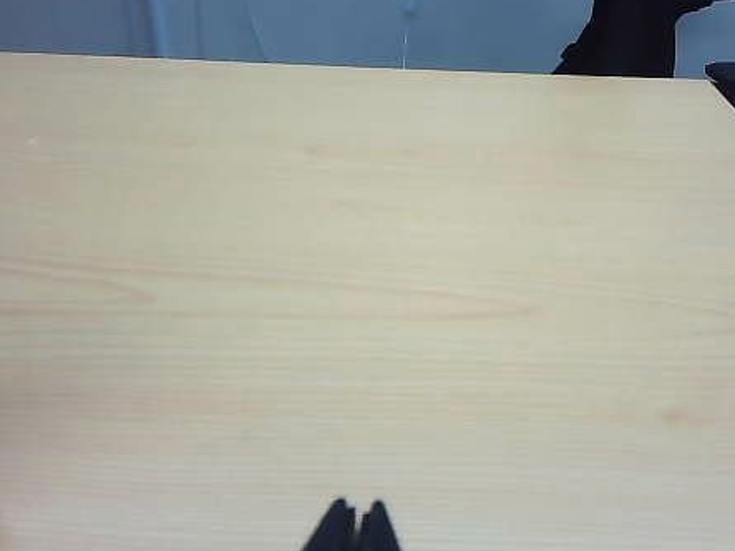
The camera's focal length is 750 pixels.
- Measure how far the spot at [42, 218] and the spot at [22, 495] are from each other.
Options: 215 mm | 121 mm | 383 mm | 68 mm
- 215 mm
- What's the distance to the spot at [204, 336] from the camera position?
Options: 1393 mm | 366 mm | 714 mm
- 366 mm
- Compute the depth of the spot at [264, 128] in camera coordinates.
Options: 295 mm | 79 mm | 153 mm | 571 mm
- 571 mm
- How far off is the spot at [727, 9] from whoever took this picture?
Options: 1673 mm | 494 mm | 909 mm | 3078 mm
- 1673 mm
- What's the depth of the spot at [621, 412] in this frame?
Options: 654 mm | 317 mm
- 317 mm
